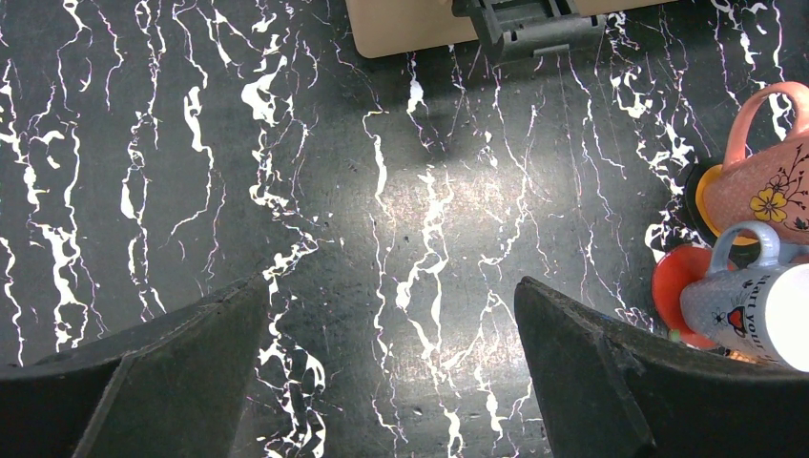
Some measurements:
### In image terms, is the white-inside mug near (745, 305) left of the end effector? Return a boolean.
False

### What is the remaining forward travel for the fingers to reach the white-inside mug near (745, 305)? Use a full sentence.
The remaining forward travel before the fingers are even with the white-inside mug near (745, 305) is 50 millimetres.

